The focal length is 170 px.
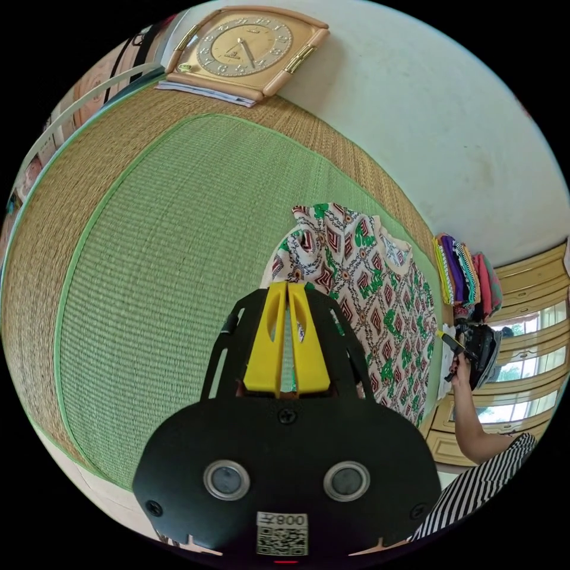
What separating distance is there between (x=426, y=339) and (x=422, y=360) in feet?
0.26

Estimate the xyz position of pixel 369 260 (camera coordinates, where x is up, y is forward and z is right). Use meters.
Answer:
(0.066, 0.336, 0.179)

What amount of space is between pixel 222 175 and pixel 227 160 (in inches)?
1.70

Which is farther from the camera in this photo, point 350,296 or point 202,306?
point 350,296

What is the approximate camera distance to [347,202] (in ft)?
1.12

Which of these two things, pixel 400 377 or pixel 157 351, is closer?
pixel 157 351

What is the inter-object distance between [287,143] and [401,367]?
0.61 meters

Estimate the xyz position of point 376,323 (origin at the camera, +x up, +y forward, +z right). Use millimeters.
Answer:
(-67, 320, 188)

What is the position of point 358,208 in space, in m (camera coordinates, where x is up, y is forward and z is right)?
(0.205, 0.362, 0.176)

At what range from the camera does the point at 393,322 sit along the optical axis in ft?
1.16

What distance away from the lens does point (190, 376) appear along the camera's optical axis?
0.16 meters

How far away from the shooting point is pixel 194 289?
7.09 inches

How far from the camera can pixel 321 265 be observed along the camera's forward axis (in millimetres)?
256

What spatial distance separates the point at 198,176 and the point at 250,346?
0.26 meters

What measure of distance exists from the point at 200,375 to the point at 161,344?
5.7cm

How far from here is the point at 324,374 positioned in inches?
2.57

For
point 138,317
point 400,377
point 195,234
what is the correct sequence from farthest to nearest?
point 400,377 → point 195,234 → point 138,317

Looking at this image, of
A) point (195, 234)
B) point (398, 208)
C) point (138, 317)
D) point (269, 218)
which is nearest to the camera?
point (138, 317)

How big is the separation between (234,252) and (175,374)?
0.551ft

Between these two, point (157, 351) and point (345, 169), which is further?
point (345, 169)

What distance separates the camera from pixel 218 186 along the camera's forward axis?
21.0 cm

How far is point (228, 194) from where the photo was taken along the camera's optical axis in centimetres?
21.6

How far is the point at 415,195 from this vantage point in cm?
58.8
